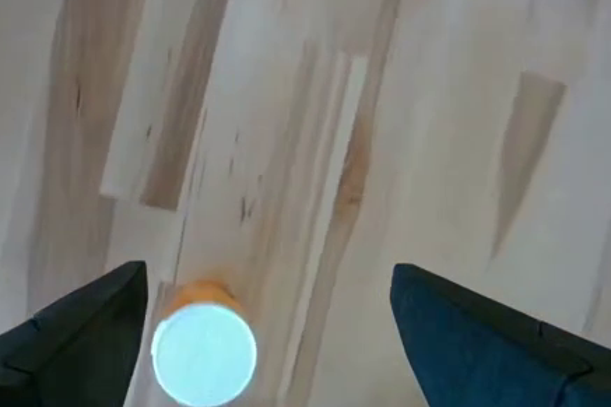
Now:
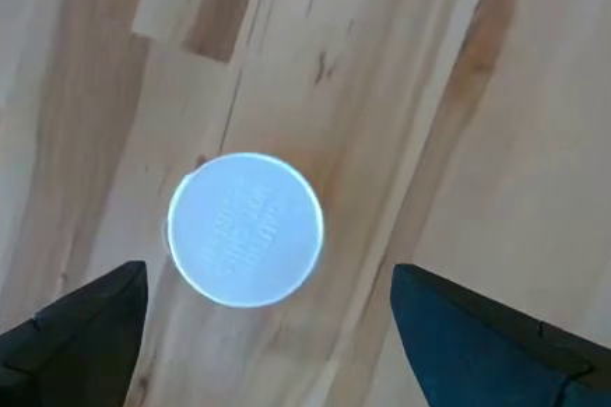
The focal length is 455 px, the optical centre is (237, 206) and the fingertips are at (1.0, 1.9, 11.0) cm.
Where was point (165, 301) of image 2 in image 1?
[142, 401]
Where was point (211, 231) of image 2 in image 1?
[183, 362]
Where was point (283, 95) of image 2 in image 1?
[218, 232]
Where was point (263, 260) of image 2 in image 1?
[217, 377]
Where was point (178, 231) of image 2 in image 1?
[159, 361]
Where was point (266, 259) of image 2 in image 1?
[219, 376]
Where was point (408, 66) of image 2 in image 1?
[304, 203]
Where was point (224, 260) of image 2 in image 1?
[191, 377]
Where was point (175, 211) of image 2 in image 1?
[158, 351]
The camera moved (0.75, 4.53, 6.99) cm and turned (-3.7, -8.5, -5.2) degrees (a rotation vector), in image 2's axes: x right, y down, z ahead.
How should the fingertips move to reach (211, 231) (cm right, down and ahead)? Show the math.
In image 1: (183, 362)
Lens distortion: small
With the camera's turn undone = (183, 362) rotated by (3.7, 8.5, 5.2) degrees = (239, 326)
Parallax in y = 326 - 231 = 95 px
Pixels from centre = 326 - 206 = 120 px
Depth = (focal length * move down - pixels from centre * move ahead) / parallax = (455 * 4.53 - 120 * 6.99) / 95 = (2061.15 - 838.8) / 95 = 1222.35 / 95 = 12.9 cm
Right of the camera = (x - centre x) * depth / focal length = (211 - 237) * 12.9 / 455 = -0.7 cm
Down from the camera = (y - centre y) * depth / focal length = (231 - 206) * 12.9 / 455 = 0.7 cm
From the fingertips = (right, down, depth) - fingertips = (-0.7, 0.7, 12.9) - (1.0, 1.9, 11.0) = (-1.7, -1.2, 1.9) cm
Between the fingers? no
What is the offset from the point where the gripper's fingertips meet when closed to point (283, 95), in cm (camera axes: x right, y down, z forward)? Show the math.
In image 1: (218, 232)
Lens distortion: small
With the camera's turn undone = (218, 232) rotated by (3.7, 8.5, 5.2) degrees = (285, 204)
Parallax in y = 204 - 95 = 109 px
Pixels from centre = 204 - 206 = -2 px
Depth = (focal length * move down - pixels from centre * move ahead) / parallax = (455 * 4.53 - (-2) * 6.99) / 109 = (2061.15 - (-13.98)) / 109 = 2075.13 / 109 = 19.0 cm
Right of the camera = (x - centre x) * depth / focal length = (283 - 237) * 19.0 / 455 = 1.9 cm
Down from the camera = (y - centre y) * depth / focal length = (95 - 206) * 19.0 / 455 = -4.6 cm
From the fingertips = (right, down, depth) - fingertips = (1.9, -4.6, 19.0) - (1.0, 1.9, 11.0) = (0.9, -6.5, 8.0) cm
Between the fingers? no
